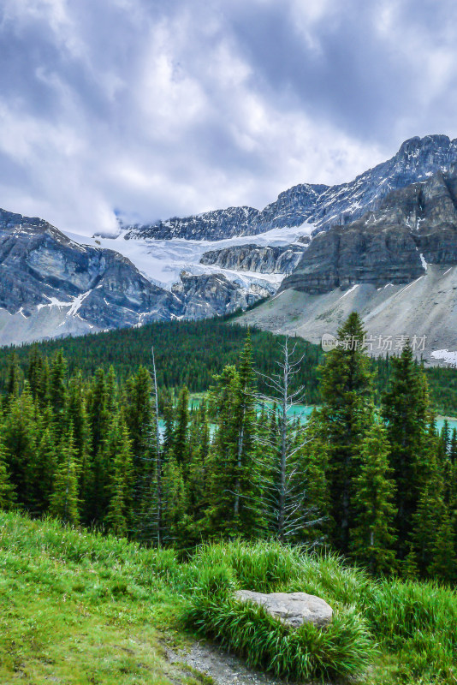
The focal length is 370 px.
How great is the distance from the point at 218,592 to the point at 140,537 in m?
22.0

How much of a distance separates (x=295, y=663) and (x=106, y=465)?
31839mm

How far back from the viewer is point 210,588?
246 inches

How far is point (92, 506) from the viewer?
1283 inches

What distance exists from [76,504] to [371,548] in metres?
20.7

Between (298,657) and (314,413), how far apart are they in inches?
584

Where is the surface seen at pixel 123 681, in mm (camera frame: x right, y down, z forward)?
(-1262, 4074, 4449)

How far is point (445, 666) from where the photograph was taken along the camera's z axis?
5.07m

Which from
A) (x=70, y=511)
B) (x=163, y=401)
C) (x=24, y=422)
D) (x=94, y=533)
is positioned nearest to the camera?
(x=94, y=533)

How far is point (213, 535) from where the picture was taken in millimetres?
16781

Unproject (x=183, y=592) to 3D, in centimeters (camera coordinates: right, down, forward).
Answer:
(-84, 465, 687)

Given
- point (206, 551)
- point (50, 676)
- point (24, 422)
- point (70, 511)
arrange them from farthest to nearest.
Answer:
point (24, 422)
point (70, 511)
point (206, 551)
point (50, 676)

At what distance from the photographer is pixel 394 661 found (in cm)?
543

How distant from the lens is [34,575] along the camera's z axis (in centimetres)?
679

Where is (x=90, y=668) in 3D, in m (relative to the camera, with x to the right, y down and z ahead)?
(-1.72, 4.06, 4.61)

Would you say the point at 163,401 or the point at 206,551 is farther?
the point at 163,401

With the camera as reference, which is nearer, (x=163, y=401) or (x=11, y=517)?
(x=11, y=517)

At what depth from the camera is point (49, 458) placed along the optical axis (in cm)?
2977

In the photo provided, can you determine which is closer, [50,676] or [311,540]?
[50,676]

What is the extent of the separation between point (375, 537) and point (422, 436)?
613 centimetres

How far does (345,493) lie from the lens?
1884cm

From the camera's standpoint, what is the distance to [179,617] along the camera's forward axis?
6.08m

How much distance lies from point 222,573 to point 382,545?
14.0 meters
